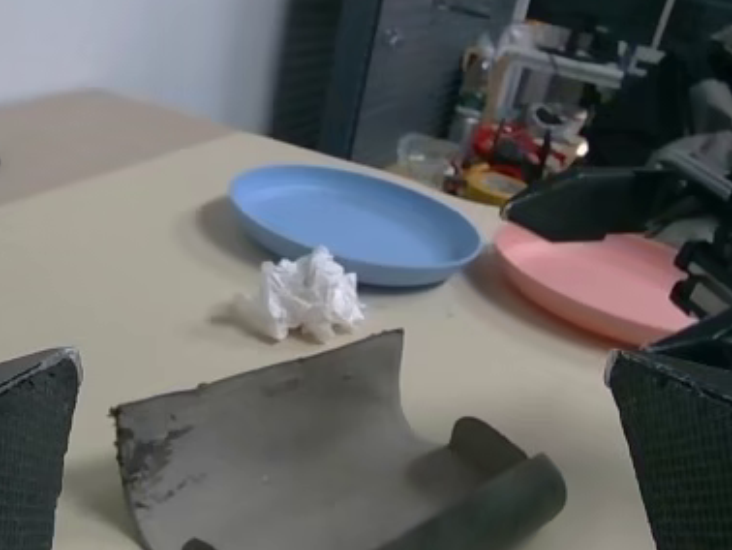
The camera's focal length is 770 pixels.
**Question:** From the camera, how far is pixel (x=661, y=392)? Use inches.
**Answer:** 3.8 inches

**Question:** Determine the distance from pixel (x=487, y=467) to pixel (x=444, y=430). Use inches.
**Answer:** 1.7 inches

**Question:** At what distance from the camera does pixel (x=444, y=430) appear? Use inches.
**Answer:** 15.1 inches

**Question:** Which is nearer to the camera, would you say: pixel (x=316, y=332) or pixel (x=620, y=386)?
**Answer:** Pixel (x=620, y=386)

**Question:** How far does the camera sit from pixel (x=312, y=237)? Use inches.
**Answer:** 22.9 inches

**Question:** What is the depth value of pixel (x=552, y=308)? Use inches.
**Answer:** 21.3 inches

